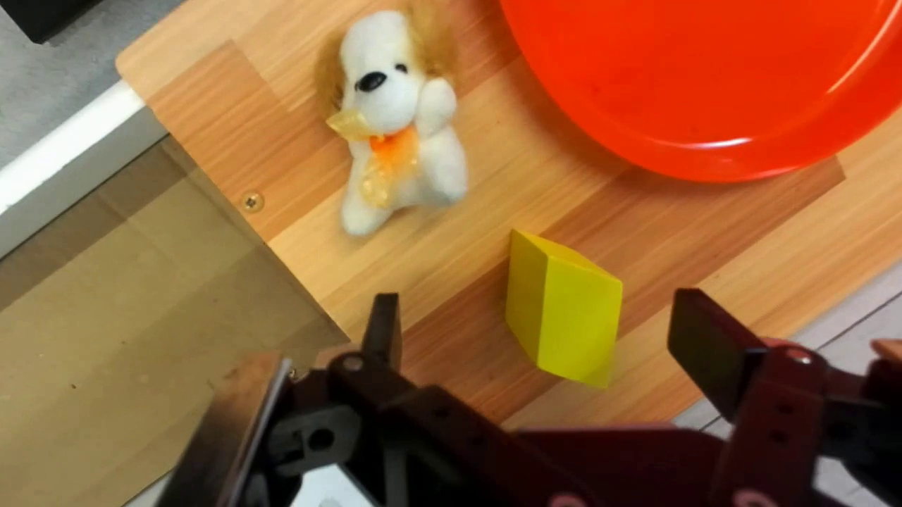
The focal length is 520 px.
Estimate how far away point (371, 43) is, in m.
0.151
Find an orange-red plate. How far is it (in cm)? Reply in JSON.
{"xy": [724, 89], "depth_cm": 19.2}
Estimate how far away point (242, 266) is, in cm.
28.0
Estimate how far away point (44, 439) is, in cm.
29.1
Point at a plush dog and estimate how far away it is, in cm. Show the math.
Position in the image: (386, 64)
Opposite edges: (333, 128), (456, 104)
Size in the image = √((456 - 333)² + (128 - 104)²) = 125 px
Real size ≈ 3.7 cm
Depth = focal length × real size / size in the image = 520 × 3.7 / 125 = 15.4 cm
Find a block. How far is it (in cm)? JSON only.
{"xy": [565, 294], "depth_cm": 15.1}
